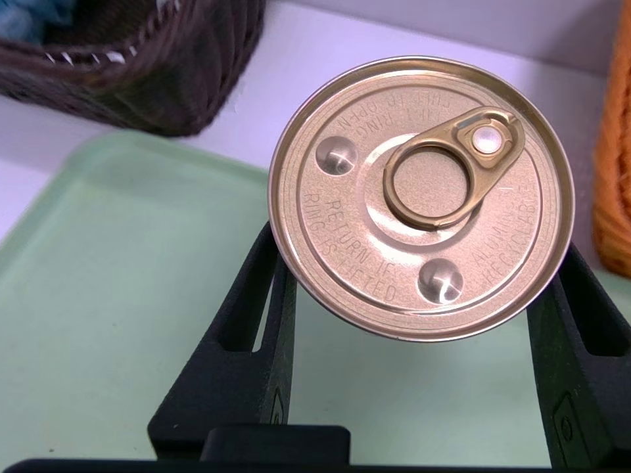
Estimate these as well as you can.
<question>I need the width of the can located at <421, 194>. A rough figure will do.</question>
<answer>0.07 m</answer>
